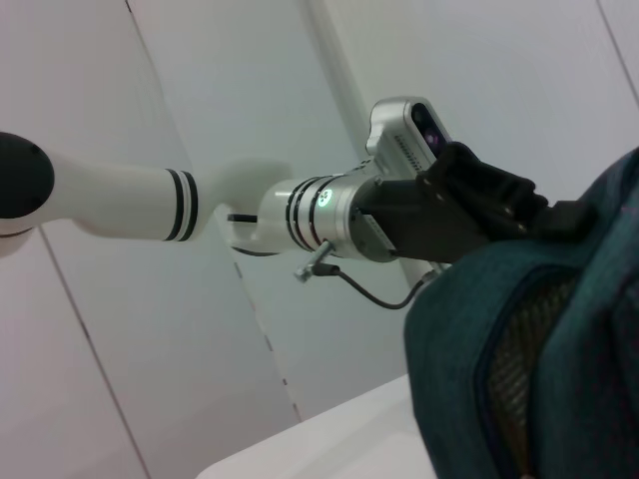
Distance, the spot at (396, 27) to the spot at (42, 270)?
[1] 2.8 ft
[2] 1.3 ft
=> [1] 2.8 ft
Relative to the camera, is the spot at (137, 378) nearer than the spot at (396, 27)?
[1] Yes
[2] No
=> [2] No
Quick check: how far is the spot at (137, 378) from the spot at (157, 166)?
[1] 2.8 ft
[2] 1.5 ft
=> [2] 1.5 ft
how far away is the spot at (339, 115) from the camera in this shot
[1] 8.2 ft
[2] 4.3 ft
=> [2] 4.3 ft
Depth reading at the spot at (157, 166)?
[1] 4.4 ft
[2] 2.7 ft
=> [1] 4.4 ft
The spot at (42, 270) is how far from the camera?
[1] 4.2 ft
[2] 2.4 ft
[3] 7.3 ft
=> [1] 4.2 ft
